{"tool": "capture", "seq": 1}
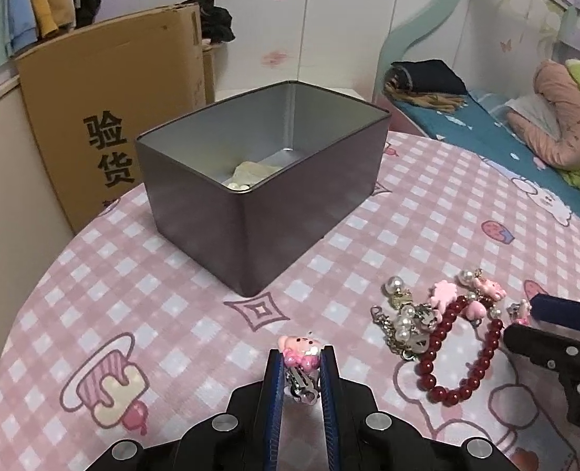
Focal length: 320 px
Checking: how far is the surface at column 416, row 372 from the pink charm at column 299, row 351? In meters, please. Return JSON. {"answer_m": 0.066}
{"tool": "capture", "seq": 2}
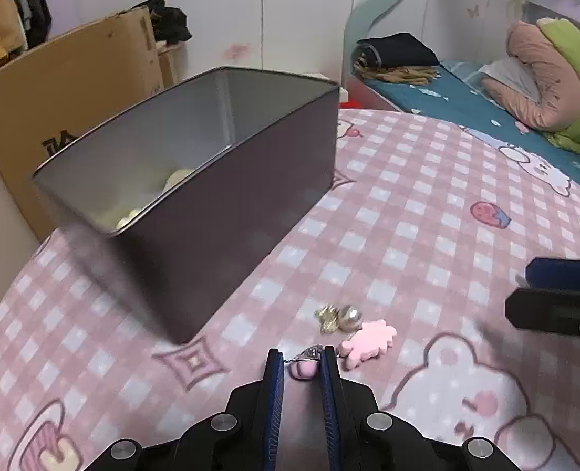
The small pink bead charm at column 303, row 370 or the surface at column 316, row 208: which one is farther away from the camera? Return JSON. {"answer": "surface at column 316, row 208"}
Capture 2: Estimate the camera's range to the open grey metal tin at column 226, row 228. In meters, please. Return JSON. {"answer_m": 0.129}
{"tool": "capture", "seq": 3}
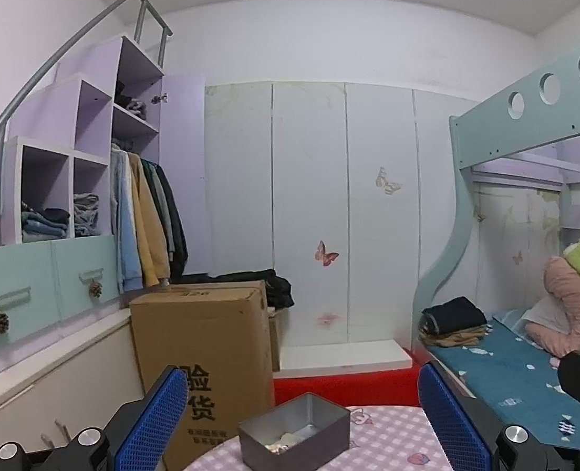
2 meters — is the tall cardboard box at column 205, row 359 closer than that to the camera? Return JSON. {"answer": true}
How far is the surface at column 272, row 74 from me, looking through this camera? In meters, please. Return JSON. {"answer_m": 1.696}
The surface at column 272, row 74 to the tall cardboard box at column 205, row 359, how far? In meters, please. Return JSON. {"answer_m": 1.516}
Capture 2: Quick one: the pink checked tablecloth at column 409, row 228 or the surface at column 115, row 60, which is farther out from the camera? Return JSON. {"answer": "surface at column 115, row 60"}
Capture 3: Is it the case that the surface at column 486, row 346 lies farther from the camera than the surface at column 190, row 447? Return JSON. {"answer": true}
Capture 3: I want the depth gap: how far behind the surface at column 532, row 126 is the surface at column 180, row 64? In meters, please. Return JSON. {"answer_m": 0.737}
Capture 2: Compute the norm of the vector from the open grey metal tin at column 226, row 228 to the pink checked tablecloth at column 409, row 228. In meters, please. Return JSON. {"answer_m": 0.108}
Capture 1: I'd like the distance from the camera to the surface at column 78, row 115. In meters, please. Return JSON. {"answer_m": 0.646}
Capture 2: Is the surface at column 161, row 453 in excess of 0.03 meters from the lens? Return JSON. {"answer": true}
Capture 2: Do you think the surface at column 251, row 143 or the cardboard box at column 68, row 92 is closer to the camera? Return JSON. {"answer": "surface at column 251, row 143"}
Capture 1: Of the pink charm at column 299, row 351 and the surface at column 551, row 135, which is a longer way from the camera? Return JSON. {"answer": "surface at column 551, row 135"}
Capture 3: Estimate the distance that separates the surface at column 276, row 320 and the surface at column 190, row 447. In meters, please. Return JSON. {"answer_m": 0.692}
